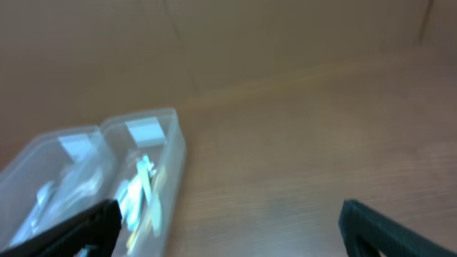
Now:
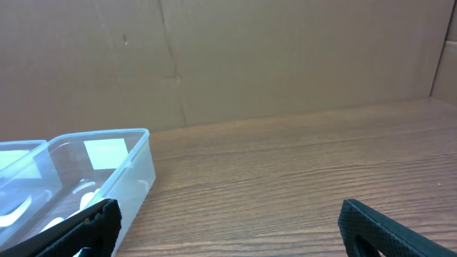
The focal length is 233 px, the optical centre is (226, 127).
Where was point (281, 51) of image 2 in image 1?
[277, 14]
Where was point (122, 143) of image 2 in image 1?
[155, 121]
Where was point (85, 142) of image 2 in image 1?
[126, 123]
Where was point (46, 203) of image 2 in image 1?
[110, 170]
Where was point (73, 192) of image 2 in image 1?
[127, 160]
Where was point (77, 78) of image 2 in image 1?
[98, 63]
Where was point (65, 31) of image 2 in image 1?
[78, 23]
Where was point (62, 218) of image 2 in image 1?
[127, 180]
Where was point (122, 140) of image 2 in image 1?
[155, 118]
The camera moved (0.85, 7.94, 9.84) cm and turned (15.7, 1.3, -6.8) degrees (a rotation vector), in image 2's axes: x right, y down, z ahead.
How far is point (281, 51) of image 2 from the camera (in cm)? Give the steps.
Same point in image 1: (277, 14)
Lens distortion: small
With the camera's turn undone = (277, 14) rotated by (-15.7, -1.3, 6.8) degrees = (276, 91)
Parallax in y = 91 - 51 = 40 px
Pixels from centre = 91 - 127 = -36 px
Depth = (focal length * move down - pixels from centre * move ahead) / parallax = (233 * 7.94 - (-36) * 9.84) / 40 = (1850.02 - (-354.24)) / 40 = 2204.26 / 40 = 55.1 cm
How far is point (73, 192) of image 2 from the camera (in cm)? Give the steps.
Same point in image 1: (127, 160)
Lens distortion: small
With the camera's turn undone = (127, 160) rotated by (-15.7, -1.3, 6.8) degrees = (106, 216)
Parallax in x = 106 - 73 = 33 px
Pixels from centre = 106 - 226 = -120 px
Depth = (focal length * move right - pixels from centre * move ahead) / parallax = (233 * 0.85 - (-120) * 9.84) / 33 = (198.05 - (-1180.8)) / 33 = 1378.85 / 33 = 41.8 cm
